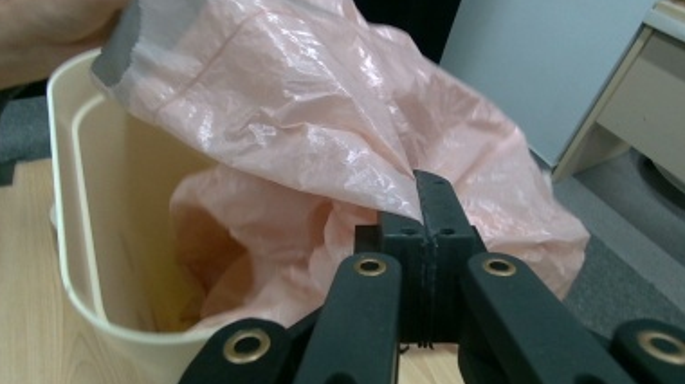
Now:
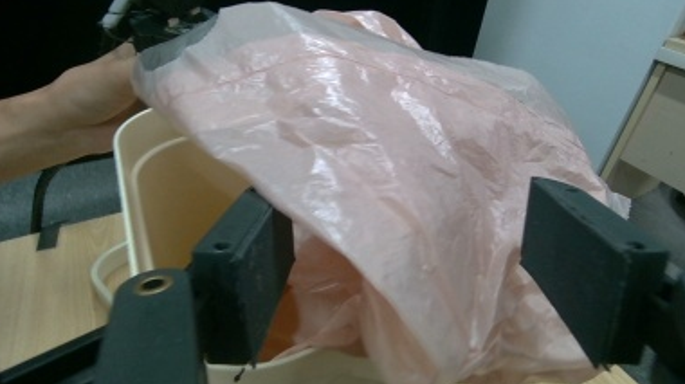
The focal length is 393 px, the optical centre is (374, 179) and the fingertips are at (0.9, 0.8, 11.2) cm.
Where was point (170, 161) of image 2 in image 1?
[117, 113]
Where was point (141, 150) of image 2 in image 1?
[85, 96]
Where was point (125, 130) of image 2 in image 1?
[62, 76]
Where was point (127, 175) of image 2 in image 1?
[62, 122]
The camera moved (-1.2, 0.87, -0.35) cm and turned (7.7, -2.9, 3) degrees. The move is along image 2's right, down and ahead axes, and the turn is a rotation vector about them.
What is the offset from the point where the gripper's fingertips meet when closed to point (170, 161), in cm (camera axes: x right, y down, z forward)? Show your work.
Same point in image 1: (117, 113)
Lens distortion: small
With the camera's turn undone = (117, 113) rotated by (-7.7, 2.9, -3) degrees = (146, 180)
Disparity in x = 146 - 170 = -24 px
Pixels from centre = 146 - 374 = -228 px
Depth = (focal length · move right - pixels from centre · move ahead) / disparity = (393 · (-1.2) - (-228) · (-0.35)) / (-24) = (-471.6 - 79.8) / (-24) = -551.4 / (-24) = 23.0 cm
Right of the camera ≈ -12.1 cm
Down from the camera ≈ -1.1 cm
Offset = (right, down, depth) - fingertips = (-12.1, -1.1, 23.0) - (0.9, 0.8, 11.2) = (-13.0, -1.9, 11.8) cm
Between the fingers? no
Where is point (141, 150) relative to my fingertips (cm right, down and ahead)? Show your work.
Same point in image 1: (85, 96)
Lens distortion: small, but there's too little parallax to triangulate reliably
Estimated depth ≈ 20.5 cm
Right of the camera = (x - centre x) · depth / focal length = (141 - 374) · 20.5 / 393 = -12.2 cm
Down from the camera = (y - centre y) · depth / focal length = (150 - 179) · 20.5 / 393 = -1.5 cm
Offset = (right, down, depth) - fingertips = (-12.2, -1.5, 20.5) - (0.9, 0.8, 11.2) = (-13.1, -2.3, 9.3) cm
Between the fingers? no
